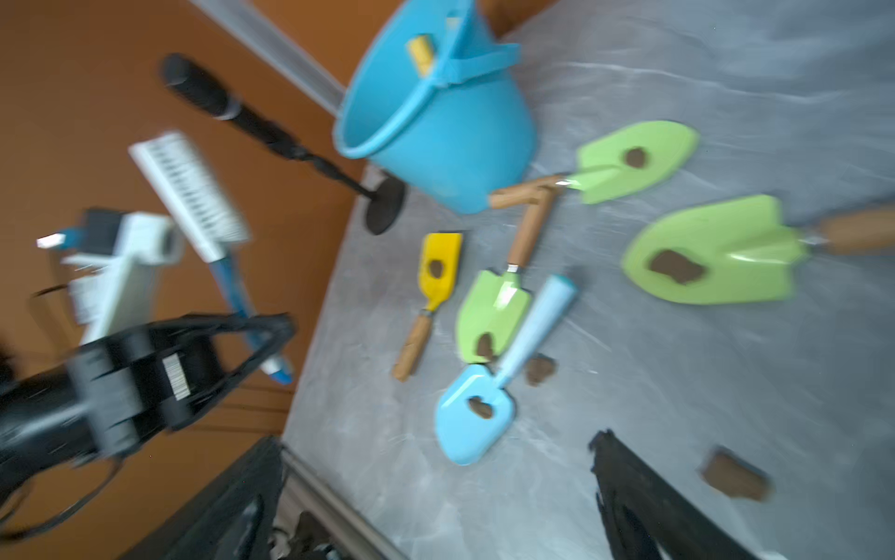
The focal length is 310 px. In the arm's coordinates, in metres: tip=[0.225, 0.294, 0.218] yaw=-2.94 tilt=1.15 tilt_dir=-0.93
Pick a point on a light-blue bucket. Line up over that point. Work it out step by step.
Light-blue bucket: at (445, 127)
Where the gripper would land: (635, 459)
Offset right in the picture ≈ -0.058 m
Offset up in the picture ≈ 0.257 m
Picture right, in the arm's axes = (cos(yaw), sin(yaw)) = (cos(-2.94), sin(-2.94)) = (-0.980, -0.200)
Picture up, in the arm's axes = (-sin(yaw), cos(yaw)) = (0.200, -0.980)
Move = offset right · picture right + offset up · picture up = -0.058 · (-0.980, -0.200) + 0.257 · (0.200, -0.980) = (0.108, -0.240) m
New position = tip + move = (0.225, 0.294) + (0.108, -0.240) = (0.333, 0.054) m
Distance to move = √(0.108² + (-0.240)²) = 0.263 m
Lined up before the move (within 0.02 m)? 0.263 ≥ 0.02, so no
